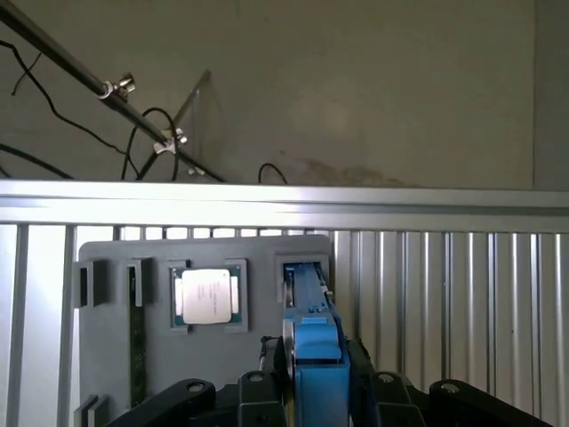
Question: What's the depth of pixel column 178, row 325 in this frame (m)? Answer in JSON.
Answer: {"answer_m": 0.281}

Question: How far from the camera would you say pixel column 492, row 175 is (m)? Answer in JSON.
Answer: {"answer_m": 1.193}

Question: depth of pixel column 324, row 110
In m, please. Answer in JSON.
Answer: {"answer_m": 1.181}

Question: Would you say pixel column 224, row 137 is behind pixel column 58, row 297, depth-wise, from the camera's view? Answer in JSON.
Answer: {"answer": true}

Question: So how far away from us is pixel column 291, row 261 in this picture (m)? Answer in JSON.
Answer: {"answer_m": 0.285}

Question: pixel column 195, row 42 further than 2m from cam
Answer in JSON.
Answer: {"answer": false}

